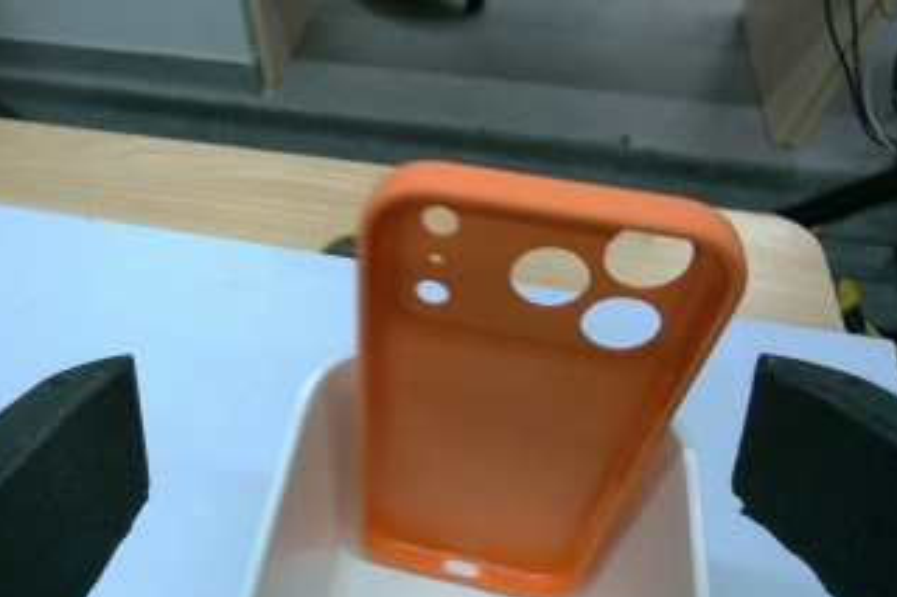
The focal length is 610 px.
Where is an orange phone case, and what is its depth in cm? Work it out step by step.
Position in the image: (522, 399)
Edge pixels: (359, 360), (675, 408)
Apparent size = √((675 - 359)² + (408 - 360)²) = 320 px
Real size ≈ 7.3 cm
Distance from the camera = focal length × real size / apparent size = 610 × 7.3 / 320 = 13.9 cm
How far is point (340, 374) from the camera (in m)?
0.164
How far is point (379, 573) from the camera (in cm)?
21.7
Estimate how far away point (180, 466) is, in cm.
24.6
